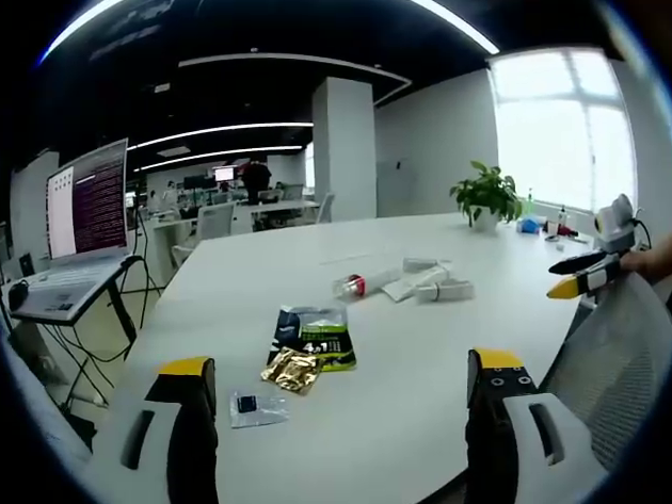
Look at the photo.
How far is the surface at (194, 381) from me, looking through this camera? Roughly is fine. Reply in plain English. I'd say 7 centimeters.
Tell me if the surface at (328, 112) is nearer to the camera than 160 centimeters. Answer yes or no. No.
Need the closer of the surface at (181, 273) and the surface at (266, 288) to the camera. Reply in plain English. The nearer one is the surface at (266, 288).
How far is the surface at (448, 308) from me, looking through this camera? Roughly is fine. Reply in plain English. Its depth is about 37 centimeters.
Depth check: which is nearer the camera, the surface at (470, 120) or the surface at (431, 194)? Reply in plain English. That would be the surface at (470, 120).
What's the distance between the surface at (181, 273) and the surface at (448, 308)? Roughly is fine. Reply in plain English. Just about 74 centimeters.
